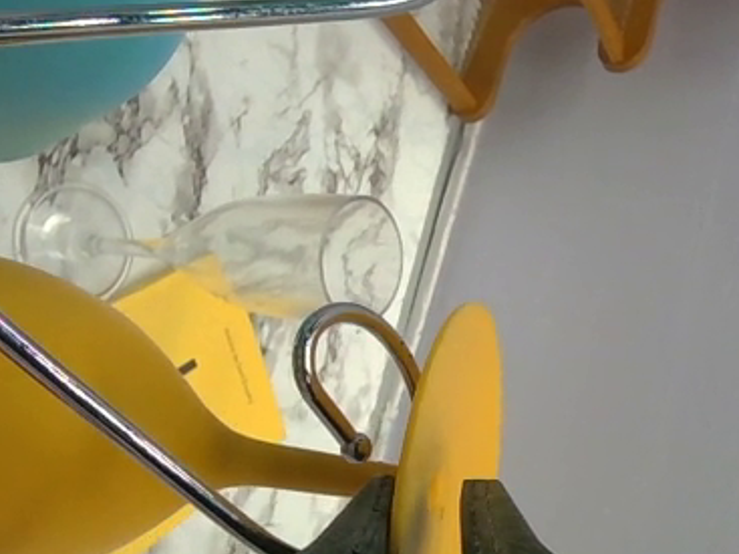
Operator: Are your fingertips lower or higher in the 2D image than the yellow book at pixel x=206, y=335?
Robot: lower
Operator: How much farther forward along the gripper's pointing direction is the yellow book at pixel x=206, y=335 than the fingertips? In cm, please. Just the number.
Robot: 27.4
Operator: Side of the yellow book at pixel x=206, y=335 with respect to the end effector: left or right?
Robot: left
